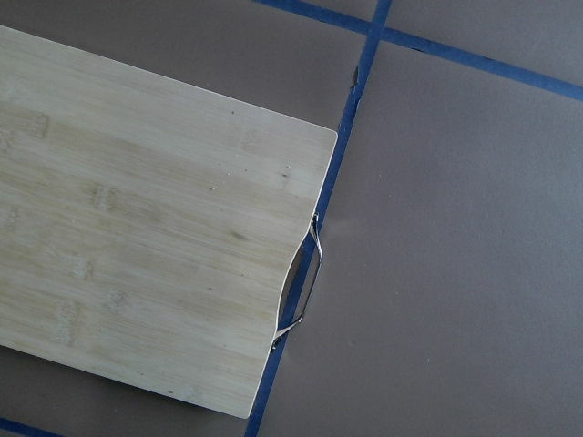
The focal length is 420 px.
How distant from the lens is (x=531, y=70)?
33.2 cm

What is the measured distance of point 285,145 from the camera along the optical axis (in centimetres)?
32.8

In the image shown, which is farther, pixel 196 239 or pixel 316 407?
pixel 316 407

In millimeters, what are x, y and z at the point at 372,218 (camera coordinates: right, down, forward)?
(64, 1, 341)

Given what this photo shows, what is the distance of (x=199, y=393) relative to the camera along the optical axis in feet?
1.122

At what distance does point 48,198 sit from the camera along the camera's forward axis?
1.085ft

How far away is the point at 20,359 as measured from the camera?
348mm

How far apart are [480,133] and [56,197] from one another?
340 mm

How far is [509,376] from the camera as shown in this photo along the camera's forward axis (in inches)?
13.85

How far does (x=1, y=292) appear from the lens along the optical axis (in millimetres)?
337

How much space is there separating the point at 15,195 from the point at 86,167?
60 millimetres

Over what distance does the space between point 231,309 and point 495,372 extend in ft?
0.740

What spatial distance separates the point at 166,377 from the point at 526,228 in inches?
12.44

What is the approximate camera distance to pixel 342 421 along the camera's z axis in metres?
0.355

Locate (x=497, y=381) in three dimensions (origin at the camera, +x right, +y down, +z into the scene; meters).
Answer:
(0.172, 0.138, 0.352)

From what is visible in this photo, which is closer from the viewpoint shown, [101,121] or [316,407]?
[101,121]

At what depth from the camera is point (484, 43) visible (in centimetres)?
33.0

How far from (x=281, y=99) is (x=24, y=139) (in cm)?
20.4

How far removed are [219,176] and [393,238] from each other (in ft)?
0.487
